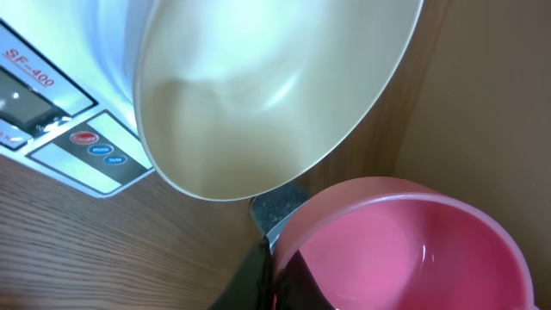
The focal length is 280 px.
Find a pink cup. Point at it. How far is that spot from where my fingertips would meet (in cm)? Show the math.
Where the fingertips would meet: at (273, 254), depth ≈ 9.5 cm
Pink cup: at (405, 250), depth ≈ 10.6 cm
Forward = object depth − fingertip depth = 10.6 − 9.5 = 1.1 cm
Right of the fingertips ≈ 5.0 cm
Down from the fingertips ≈ 0.2 cm
Straight-line distance = √(forward² + right² + down²) = √(1.1² + 5.0² + 0.2²) = 5.1 cm
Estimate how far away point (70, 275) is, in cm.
28.5
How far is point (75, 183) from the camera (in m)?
0.200
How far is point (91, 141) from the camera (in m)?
0.183
